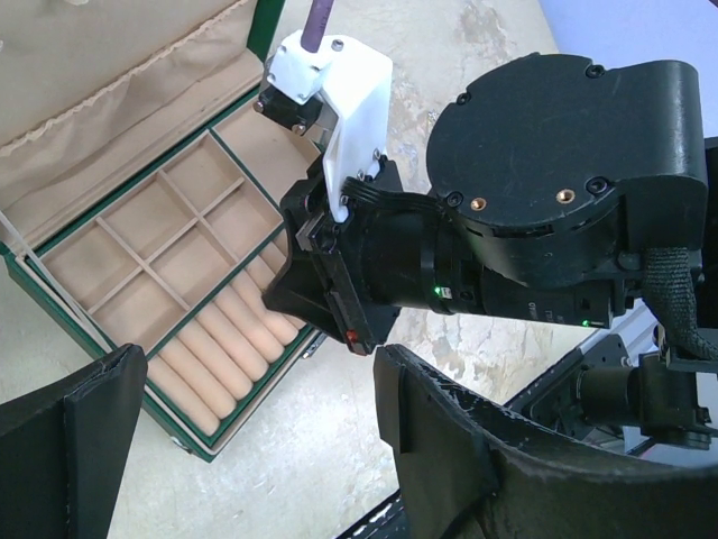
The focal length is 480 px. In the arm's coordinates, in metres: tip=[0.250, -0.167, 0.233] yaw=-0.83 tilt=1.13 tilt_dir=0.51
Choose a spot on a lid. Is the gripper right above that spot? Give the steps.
Lid: at (44, 90)
Where the gripper would land: (141, 377)
Offset right in the image ~ -0.076 m
Offset up in the image ~ 0.125 m
Image right, in the arm's axes = (cos(yaw), sin(yaw)) = (cos(-0.83), sin(-0.83)) = (0.675, -0.738)
Image up, in the arm's axes = (-sin(yaw), cos(yaw)) = (0.738, 0.675)
Move = offset right * image right + offset up * image up = -0.076 * (0.675, -0.738) + 0.125 * (0.738, 0.675) = (0.041, 0.140) m
New position = tip + move = (0.250, -0.167) + (0.041, 0.140) = (0.291, -0.027) m
Distance to move = sqrt(0.041**2 + 0.140**2) = 0.146 m
Lined up (within 0.02 m)? 0.146 >= 0.02, so no
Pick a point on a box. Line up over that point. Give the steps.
Box: at (103, 156)
Where the gripper would land: (141, 377)
Offset right in the image ~ -0.044 m
Offset up in the image ~ 0.130 m
Image right, in the arm's axes = (cos(yaw), sin(yaw)) = (cos(-0.83), sin(-0.83)) = (0.675, -0.738)
Image up, in the arm's axes = (-sin(yaw), cos(yaw)) = (0.738, 0.675)
Move = offset right * image right + offset up * image up = -0.044 * (0.675, -0.738) + 0.130 * (0.738, 0.675) = (0.066, 0.120) m
New position = tip + move = (0.250, -0.167) + (0.066, 0.120) = (0.316, -0.047) m
Distance to move = sqrt(0.066**2 + 0.120**2) = 0.137 m
Lined up to begin with (within 0.02 m)? 0.137 >= 0.02, so no
